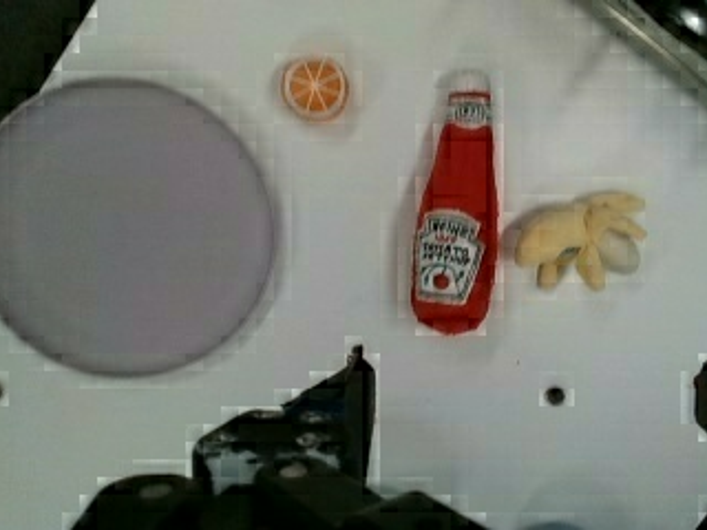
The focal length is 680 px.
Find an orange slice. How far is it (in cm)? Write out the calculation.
Pixel: (314, 91)
Edges: (281, 89), (347, 89)
Apparent span = 347 - 281 = 66 px
Physical span ≈ 4.6 cm
Distance = focal length × physical span / apparent span = 680 × 4.6 / 66 = 47.4 cm
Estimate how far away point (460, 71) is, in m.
0.48
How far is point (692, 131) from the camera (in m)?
0.52
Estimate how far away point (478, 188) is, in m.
0.46
